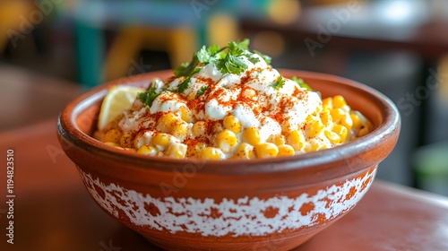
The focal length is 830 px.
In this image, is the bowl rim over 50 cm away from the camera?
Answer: No.
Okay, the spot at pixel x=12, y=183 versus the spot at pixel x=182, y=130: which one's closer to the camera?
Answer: spot at pixel x=182, y=130
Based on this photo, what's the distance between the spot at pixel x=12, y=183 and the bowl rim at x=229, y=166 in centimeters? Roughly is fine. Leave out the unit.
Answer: 19
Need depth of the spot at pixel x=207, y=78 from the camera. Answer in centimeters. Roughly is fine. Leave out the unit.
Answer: 46
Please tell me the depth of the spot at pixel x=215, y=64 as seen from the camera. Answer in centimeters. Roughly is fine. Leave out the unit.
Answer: 46
